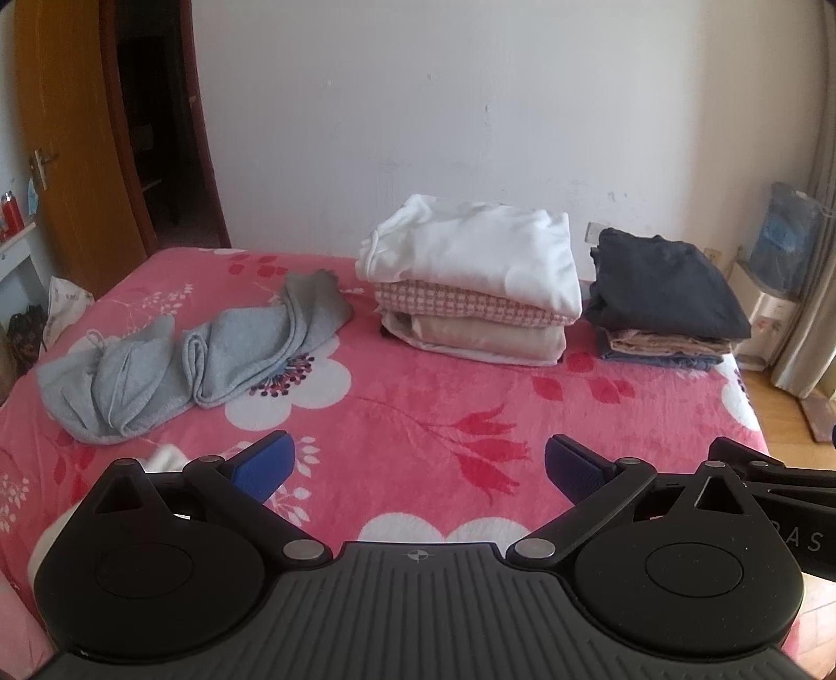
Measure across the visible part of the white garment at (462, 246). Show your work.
Physical span ≈ 28.7 cm
Endpoints: (375, 229), (575, 269)
Span in pixels = √((575 - 375)² + (269 - 229)²) = 204 px
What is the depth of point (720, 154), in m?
0.971
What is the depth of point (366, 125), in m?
1.262
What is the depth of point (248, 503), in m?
0.079
